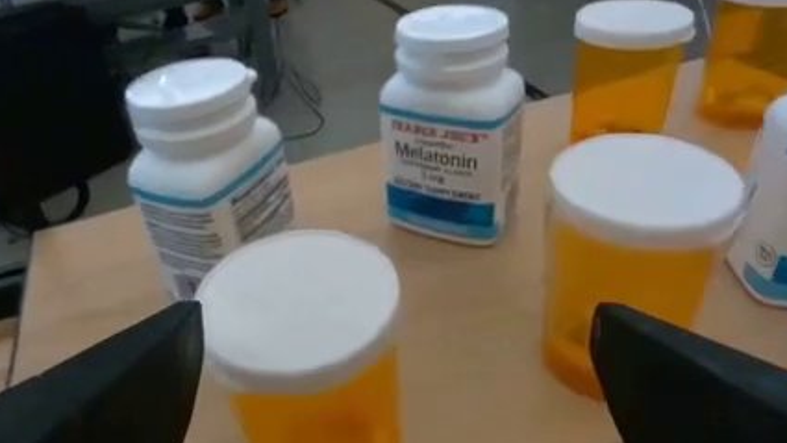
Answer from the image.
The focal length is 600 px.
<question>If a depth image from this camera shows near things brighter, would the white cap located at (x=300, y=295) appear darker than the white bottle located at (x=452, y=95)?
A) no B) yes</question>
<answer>A</answer>
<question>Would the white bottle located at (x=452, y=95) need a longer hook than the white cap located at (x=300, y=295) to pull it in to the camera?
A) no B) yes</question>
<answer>B</answer>
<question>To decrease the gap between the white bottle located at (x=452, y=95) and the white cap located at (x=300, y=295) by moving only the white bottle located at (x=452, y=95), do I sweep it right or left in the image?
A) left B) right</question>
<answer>A</answer>
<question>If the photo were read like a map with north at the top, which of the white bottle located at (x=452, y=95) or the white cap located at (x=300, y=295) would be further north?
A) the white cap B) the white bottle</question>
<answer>B</answer>
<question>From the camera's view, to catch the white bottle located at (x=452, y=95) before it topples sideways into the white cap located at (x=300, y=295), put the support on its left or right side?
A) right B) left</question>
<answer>B</answer>
